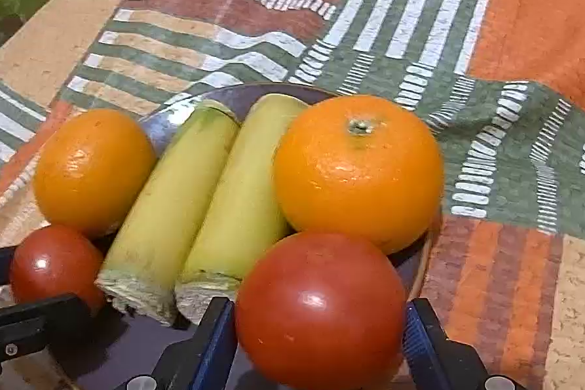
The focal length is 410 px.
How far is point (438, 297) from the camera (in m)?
0.15
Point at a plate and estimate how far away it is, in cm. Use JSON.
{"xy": [123, 349], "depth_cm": 15.3}
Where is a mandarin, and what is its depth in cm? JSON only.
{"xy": [359, 165], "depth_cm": 13.2}
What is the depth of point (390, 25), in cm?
26.0
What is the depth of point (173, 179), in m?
0.17
